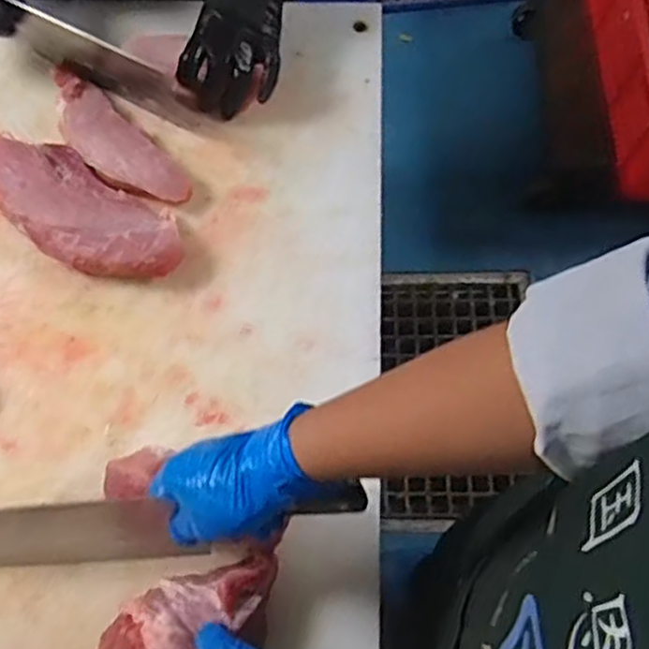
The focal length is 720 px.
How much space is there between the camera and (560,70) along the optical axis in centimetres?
134.1

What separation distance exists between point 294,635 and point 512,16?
1.33m

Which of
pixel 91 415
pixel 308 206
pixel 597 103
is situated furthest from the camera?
pixel 597 103

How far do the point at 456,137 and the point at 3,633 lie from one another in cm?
114.6

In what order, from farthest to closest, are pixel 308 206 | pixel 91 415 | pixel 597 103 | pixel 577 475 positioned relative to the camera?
1. pixel 597 103
2. pixel 308 206
3. pixel 91 415
4. pixel 577 475

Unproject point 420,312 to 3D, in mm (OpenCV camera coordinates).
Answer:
(186, -24, 1438)

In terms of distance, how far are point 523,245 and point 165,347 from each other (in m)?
0.96

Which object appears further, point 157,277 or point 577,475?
point 157,277

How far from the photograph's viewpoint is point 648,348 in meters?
0.32

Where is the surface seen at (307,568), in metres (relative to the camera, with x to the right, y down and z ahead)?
(-0.014, 0.191, 0.570)

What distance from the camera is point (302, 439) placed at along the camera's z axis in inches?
16.72

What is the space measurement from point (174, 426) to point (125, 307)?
11.6 cm

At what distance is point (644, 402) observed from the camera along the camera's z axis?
32.0 cm

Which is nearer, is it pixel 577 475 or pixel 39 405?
pixel 577 475

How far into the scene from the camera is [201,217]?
0.66 m

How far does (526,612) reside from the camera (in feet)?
1.05

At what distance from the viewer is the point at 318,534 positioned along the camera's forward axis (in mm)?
573

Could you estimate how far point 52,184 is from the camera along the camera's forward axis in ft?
2.06

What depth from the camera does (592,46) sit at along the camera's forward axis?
4.272ft

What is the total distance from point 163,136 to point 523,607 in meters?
0.54

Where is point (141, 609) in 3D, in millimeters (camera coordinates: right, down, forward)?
(-129, 200, 502)

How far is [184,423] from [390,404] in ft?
0.81
